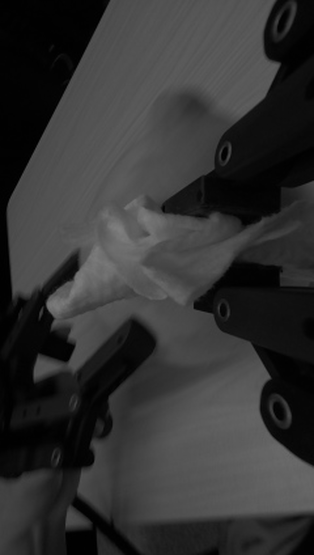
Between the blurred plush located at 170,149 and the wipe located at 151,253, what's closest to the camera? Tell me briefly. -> It's the wipe.
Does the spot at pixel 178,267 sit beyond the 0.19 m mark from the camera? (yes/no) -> no
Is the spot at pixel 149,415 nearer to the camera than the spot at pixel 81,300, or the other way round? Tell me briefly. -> The spot at pixel 81,300, it seems.
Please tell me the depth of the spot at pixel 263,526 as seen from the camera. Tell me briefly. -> Looks like 0.255 m.
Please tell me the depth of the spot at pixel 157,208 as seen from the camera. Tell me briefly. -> About 0.090 m from the camera.
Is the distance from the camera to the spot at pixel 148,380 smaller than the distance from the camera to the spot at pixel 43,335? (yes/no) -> no
